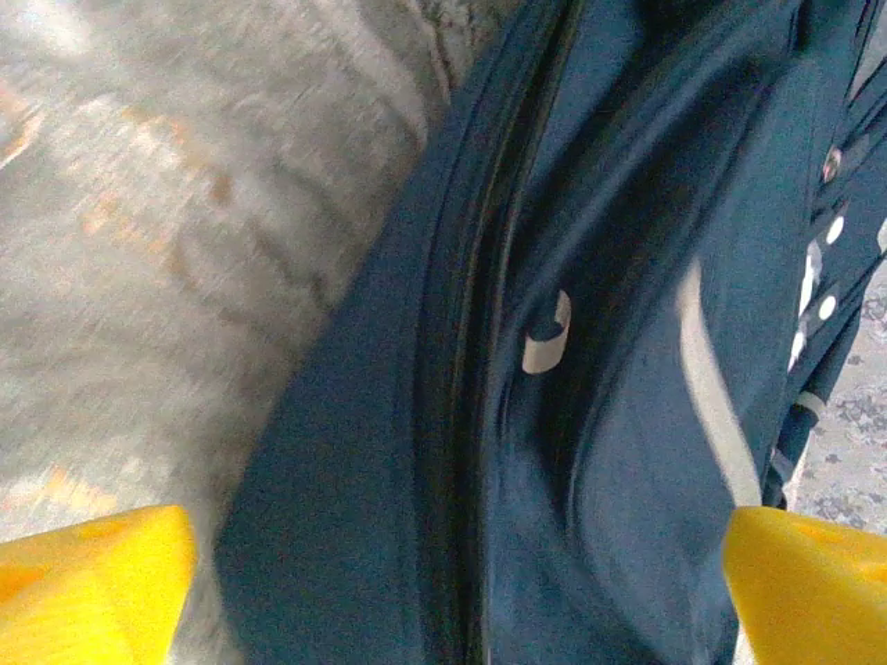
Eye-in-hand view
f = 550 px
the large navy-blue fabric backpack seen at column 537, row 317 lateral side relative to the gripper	right
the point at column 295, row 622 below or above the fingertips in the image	below
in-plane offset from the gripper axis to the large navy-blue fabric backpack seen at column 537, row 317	right by 18 millimetres, up by 22 millimetres
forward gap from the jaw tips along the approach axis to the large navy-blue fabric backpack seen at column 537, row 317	43 millimetres
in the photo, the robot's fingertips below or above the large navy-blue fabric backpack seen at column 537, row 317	below
